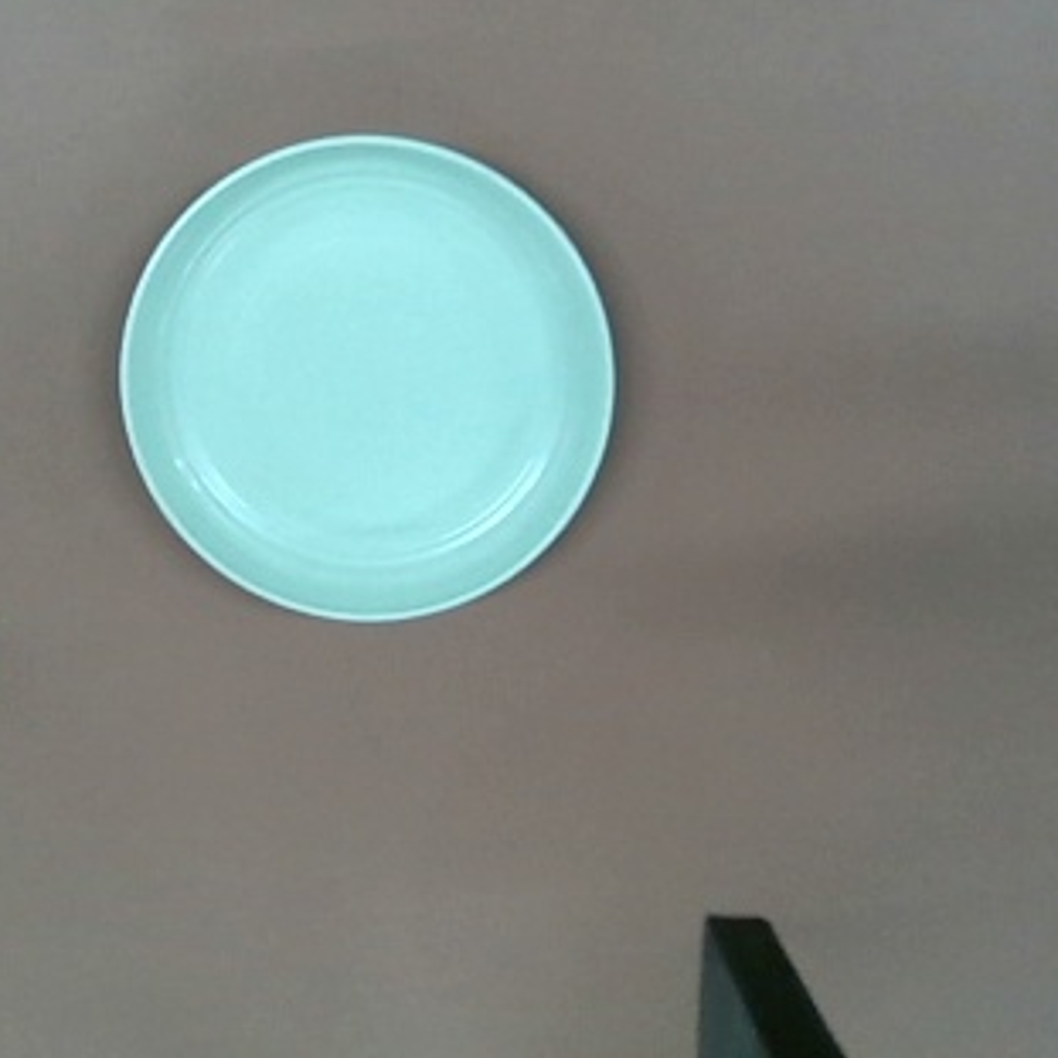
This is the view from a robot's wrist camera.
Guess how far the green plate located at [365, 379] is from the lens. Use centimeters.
54.7 cm
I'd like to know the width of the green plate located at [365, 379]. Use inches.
7.9 in
